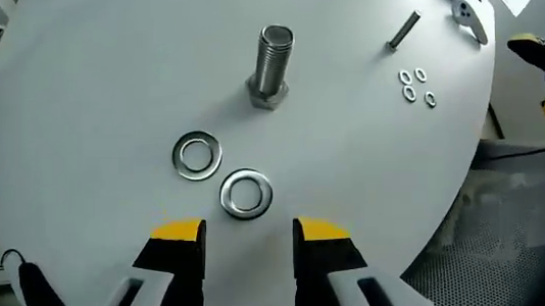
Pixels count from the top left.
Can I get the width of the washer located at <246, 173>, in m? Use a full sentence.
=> The washer located at <246, 173> is approximately 0.037 m in width.
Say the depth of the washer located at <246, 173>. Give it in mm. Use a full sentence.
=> The range from the camera to the washer located at <246, 173> is 152 mm.
